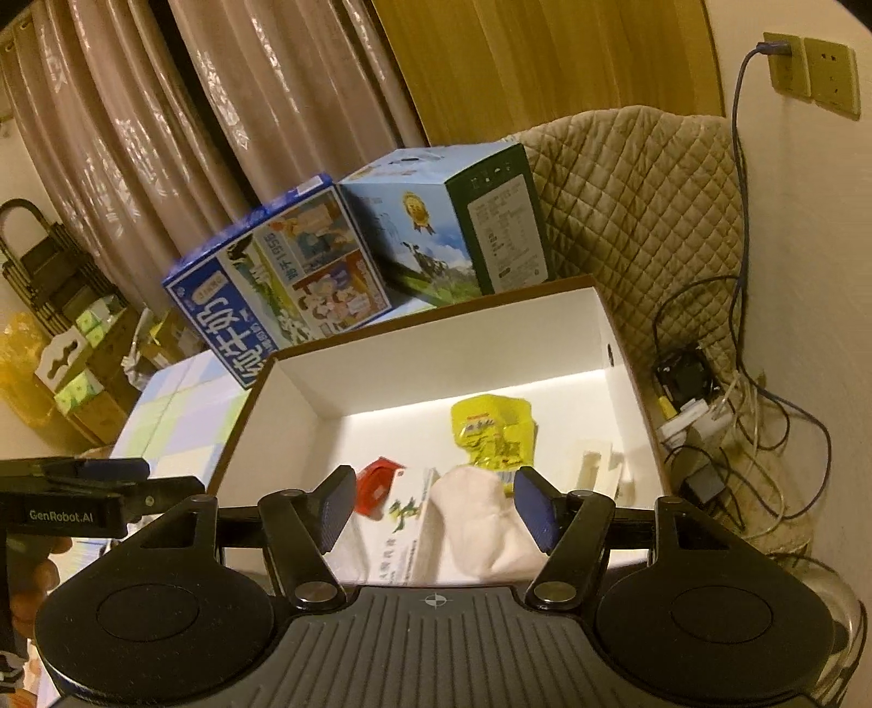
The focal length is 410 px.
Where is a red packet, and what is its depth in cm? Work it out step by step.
Location: (374, 482)
Edge pixels: (358, 513), (386, 458)
Size in the image = √((386 - 358)² + (513 - 458)²) = 62 px
Physical size ≈ 6.1 cm
Depth = focal length × physical size / size in the image = 410 × 6.1 / 62 = 40.3 cm
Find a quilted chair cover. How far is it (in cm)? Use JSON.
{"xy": [637, 188], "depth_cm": 51.1}
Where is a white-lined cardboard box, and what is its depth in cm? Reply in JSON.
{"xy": [546, 345], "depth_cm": 38.4}
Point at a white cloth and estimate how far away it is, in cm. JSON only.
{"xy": [491, 544], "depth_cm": 26.8}
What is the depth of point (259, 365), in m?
0.599
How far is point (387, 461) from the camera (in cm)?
40.5
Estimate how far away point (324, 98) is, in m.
1.164
